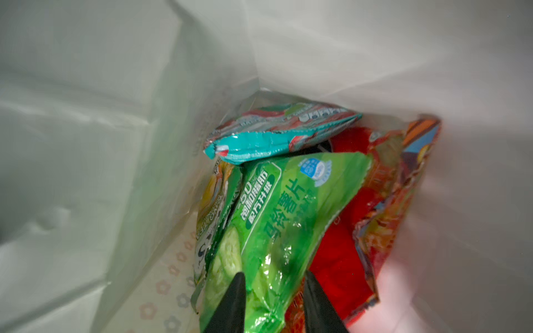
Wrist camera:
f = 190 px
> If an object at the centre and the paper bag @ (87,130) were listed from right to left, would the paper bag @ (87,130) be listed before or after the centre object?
after
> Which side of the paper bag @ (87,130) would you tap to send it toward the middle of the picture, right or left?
left
